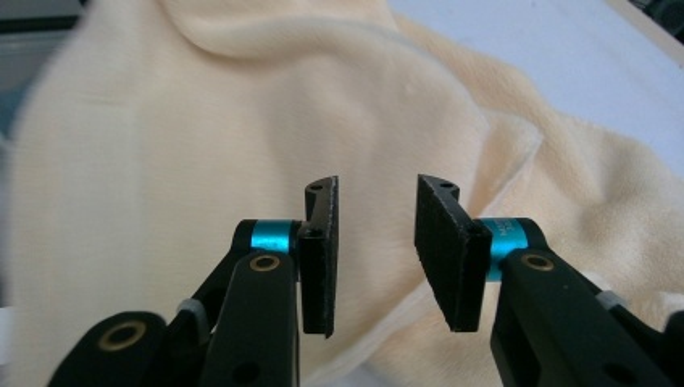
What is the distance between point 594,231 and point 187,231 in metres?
0.247

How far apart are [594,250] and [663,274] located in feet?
0.126

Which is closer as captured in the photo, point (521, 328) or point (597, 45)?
point (521, 328)

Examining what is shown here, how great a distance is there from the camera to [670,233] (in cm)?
22.7

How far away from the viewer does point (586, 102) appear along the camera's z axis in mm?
289

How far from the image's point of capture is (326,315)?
0.271ft

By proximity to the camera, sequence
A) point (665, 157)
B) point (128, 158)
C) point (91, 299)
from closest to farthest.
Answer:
1. point (91, 299)
2. point (128, 158)
3. point (665, 157)

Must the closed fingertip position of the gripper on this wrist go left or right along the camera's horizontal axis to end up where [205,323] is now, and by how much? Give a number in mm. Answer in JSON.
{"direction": "left", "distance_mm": 34}

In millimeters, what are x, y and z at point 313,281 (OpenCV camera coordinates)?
(-6, 20, 80)

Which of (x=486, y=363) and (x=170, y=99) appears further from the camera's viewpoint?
(x=170, y=99)

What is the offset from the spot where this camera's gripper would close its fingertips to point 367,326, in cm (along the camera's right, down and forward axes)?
(0.4, 5.9, 5.9)

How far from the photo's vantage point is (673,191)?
9.71 inches

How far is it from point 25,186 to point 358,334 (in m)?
0.201

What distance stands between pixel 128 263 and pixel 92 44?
0.180 meters

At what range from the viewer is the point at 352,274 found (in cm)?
18.3

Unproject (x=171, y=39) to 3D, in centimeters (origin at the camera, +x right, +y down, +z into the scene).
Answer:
(-13.2, -12.0, 27.1)

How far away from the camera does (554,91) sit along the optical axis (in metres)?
0.291

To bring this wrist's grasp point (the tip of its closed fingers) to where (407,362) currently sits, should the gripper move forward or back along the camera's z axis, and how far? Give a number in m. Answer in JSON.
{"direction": "forward", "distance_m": 0.056}

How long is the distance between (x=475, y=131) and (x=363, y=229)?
91 millimetres

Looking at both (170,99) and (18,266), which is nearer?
(18,266)

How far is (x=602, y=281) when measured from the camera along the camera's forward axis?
0.203 meters

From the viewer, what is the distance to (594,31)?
349 mm

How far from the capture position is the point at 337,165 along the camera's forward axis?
0.213m

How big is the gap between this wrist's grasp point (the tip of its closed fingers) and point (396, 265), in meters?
0.082

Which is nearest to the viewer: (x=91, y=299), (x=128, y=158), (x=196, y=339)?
(x=196, y=339)

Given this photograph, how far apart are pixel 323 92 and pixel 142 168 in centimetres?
12.0

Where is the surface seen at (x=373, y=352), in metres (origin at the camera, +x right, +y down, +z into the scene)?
(0.015, 0.077, 0.169)
